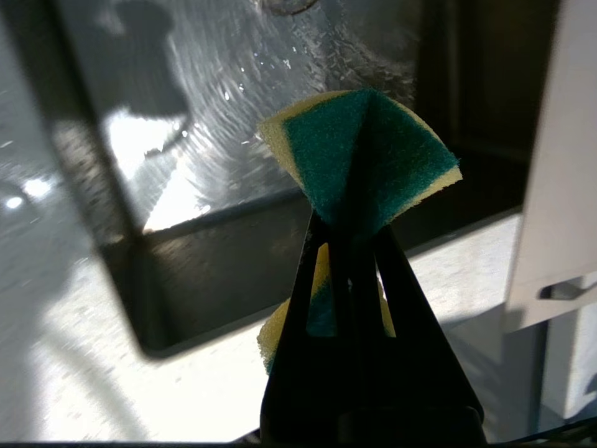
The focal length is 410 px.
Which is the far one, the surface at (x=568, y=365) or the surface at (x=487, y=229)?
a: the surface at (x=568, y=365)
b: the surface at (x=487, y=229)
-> a: the surface at (x=568, y=365)
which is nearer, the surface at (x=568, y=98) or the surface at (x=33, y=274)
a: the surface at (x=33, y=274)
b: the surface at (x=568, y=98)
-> a: the surface at (x=33, y=274)
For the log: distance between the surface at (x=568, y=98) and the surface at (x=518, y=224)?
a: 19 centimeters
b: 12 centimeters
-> b: 12 centimeters
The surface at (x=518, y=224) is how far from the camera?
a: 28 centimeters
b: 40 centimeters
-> b: 40 centimeters
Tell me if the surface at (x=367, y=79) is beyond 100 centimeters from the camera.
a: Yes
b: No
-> b: No
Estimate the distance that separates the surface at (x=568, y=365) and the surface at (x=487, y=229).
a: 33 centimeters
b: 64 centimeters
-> a: 33 centimeters
